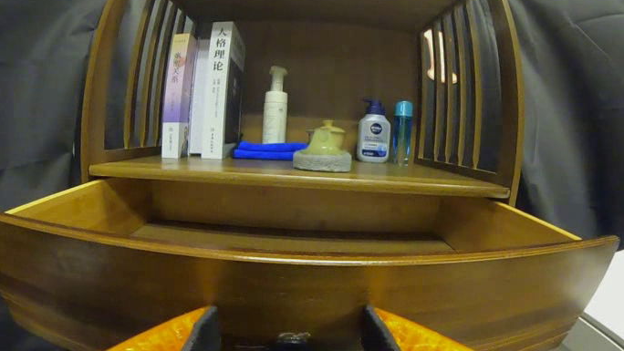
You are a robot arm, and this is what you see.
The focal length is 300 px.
range to the blue bottle located at (402,129): 22.0 in
lens-to-countertop stand books located at (215,90) distance: 17.2 in
the folded blue cloth located at (268,148) distance from the white pump bottle located at (275,106): 4.1 in
distance from camera to the white pump bottle located at (275,106): 20.9 in
depth at the folded blue cloth located at (268,148): 19.1 in
point (74,183) z-depth: 26.1 in
distance from camera to point (144,342): 3.5 in
more distant: point (276,276) or point (92,85): point (92,85)
